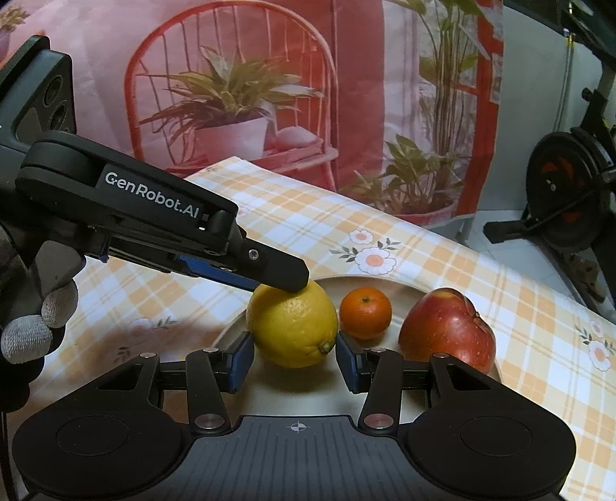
**From which side of the photo should a sideways-moving cover start so that the apple stays visible longer than the lemon, right or left?**
Left

**Which side of the apple needs a block so the lemon can't slide sideways into it, right or left, from the camera's view?**
Left

